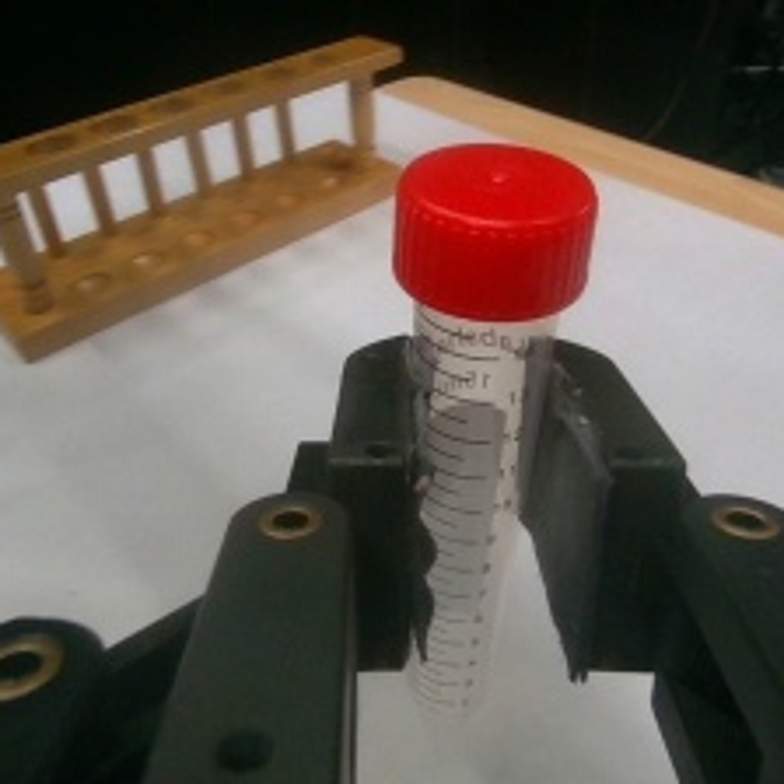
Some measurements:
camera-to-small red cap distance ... 0.062 m
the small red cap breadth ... 0.017 m
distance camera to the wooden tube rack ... 0.369 m
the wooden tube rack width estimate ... 0.087 m
